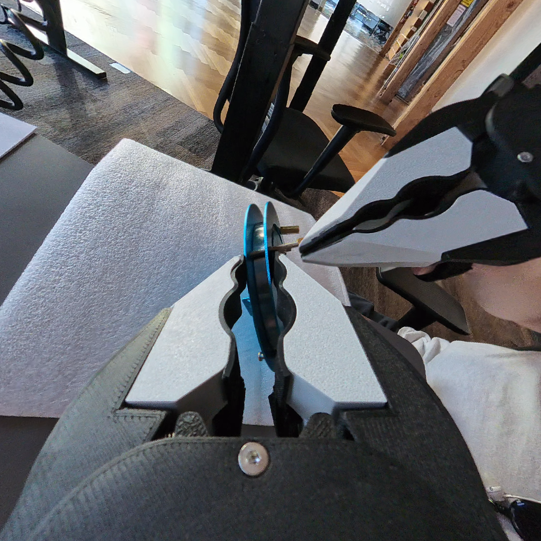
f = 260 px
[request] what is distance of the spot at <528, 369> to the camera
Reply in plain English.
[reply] The distance from the camera to the spot at <528, 369> is 250 millimetres.
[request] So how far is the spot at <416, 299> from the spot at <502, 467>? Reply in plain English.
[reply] The distance of the spot at <416, 299> from the spot at <502, 467> is about 335 millimetres.
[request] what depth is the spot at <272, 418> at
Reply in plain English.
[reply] The distance between the lens and the spot at <272, 418> is 183 millimetres.
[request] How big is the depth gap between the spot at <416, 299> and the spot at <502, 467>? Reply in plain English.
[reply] Relative to the camera, the spot at <416, 299> is deeper than the spot at <502, 467> by 303 millimetres.
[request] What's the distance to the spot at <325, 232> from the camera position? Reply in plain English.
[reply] The spot at <325, 232> sits 132 millimetres from the camera.
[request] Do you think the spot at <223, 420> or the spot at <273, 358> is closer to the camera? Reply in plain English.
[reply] Of the spot at <223, 420> and the spot at <273, 358>, the shallower in depth is the spot at <273, 358>.
